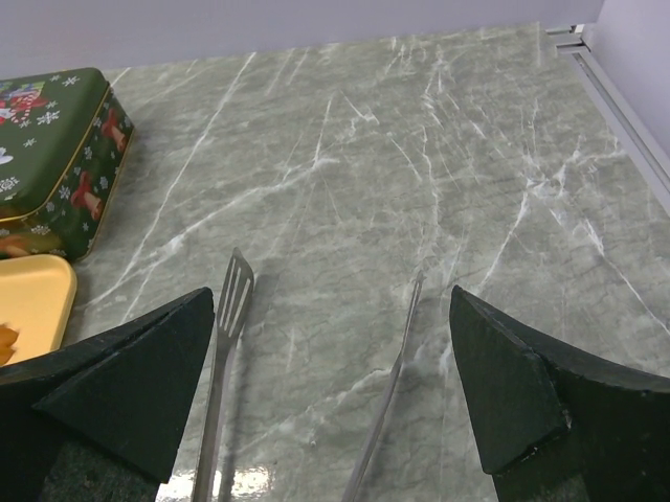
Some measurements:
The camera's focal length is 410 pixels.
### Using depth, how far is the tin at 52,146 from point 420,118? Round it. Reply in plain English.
About 30 cm.

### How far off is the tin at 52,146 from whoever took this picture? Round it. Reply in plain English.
It's roughly 29 cm from the lens.

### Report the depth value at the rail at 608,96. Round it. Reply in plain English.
I'd estimate 39 cm.

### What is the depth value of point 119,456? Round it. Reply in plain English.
Roughly 9 cm.

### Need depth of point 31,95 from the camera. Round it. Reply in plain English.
I'd say 34 cm.

